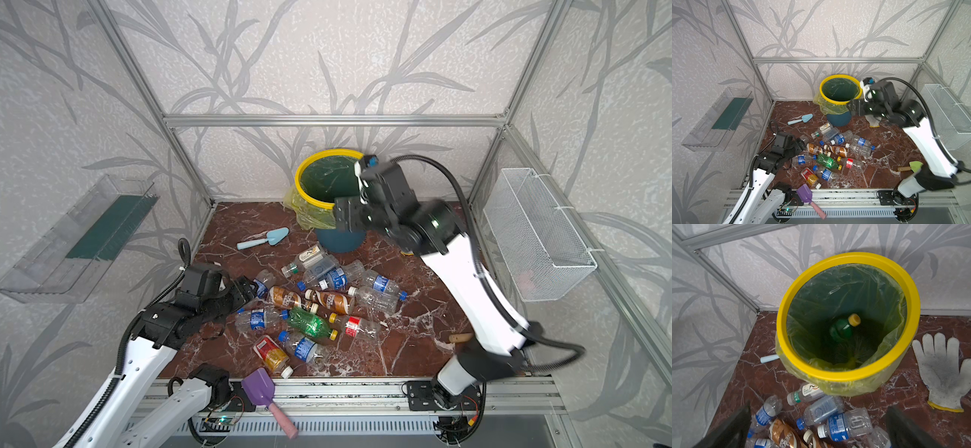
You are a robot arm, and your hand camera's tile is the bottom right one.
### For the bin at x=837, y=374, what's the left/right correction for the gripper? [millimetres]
35 mm right.

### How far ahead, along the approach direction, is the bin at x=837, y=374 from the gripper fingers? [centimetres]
10.6 cm.

